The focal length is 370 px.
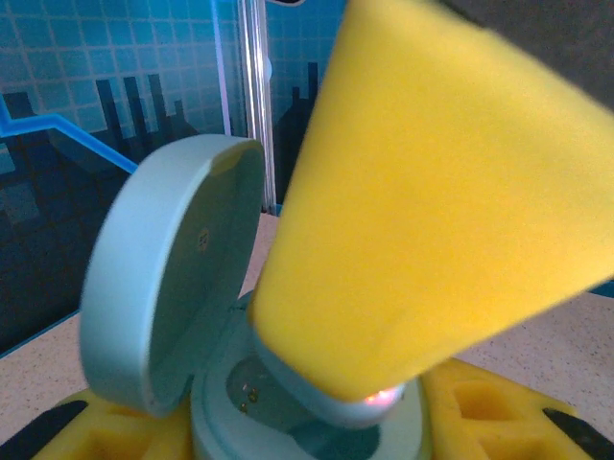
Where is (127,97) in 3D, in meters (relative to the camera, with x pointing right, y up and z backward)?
(-0.266, 0.196, -0.549)

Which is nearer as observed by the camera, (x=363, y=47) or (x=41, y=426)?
(x=363, y=47)

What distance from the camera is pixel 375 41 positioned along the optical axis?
2.8cm

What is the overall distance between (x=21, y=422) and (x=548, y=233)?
50.2 cm

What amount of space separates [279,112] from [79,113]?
1.250ft

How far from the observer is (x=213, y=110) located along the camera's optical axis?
0.697 meters

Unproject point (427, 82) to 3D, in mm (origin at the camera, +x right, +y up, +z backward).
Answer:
(9, 11, -28)

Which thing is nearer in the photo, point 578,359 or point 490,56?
point 490,56

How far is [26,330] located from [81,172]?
0.226 m

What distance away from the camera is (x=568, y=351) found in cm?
43.9

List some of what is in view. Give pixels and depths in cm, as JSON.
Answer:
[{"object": "teal case", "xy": [310, 443], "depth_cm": 5.3}]

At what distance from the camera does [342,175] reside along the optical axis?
3.2 centimetres

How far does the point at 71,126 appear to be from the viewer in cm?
49.2

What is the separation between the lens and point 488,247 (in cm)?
3.0

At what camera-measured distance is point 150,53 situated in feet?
1.851

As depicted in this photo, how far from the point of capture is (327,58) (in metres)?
0.673

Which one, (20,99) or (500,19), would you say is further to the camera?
(20,99)
